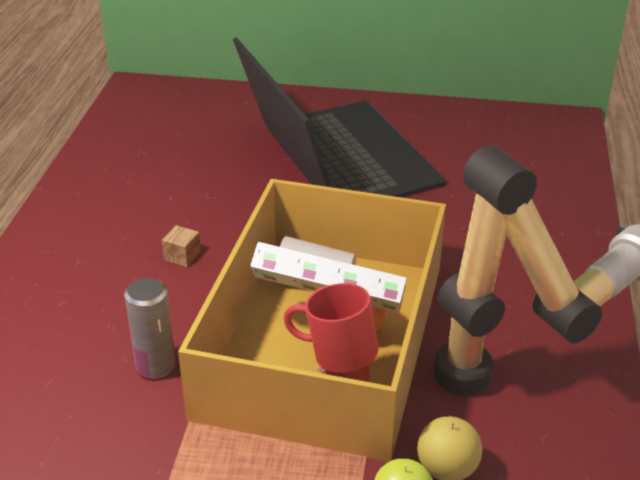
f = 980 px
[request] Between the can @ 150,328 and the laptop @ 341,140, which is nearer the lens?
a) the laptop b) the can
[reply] b) the can
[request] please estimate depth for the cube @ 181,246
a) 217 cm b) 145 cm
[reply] b) 145 cm
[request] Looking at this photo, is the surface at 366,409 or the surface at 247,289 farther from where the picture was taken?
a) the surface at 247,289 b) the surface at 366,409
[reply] a) the surface at 247,289
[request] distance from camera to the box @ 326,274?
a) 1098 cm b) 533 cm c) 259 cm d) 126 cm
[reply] d) 126 cm
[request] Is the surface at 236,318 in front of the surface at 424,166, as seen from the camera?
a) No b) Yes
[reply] b) Yes
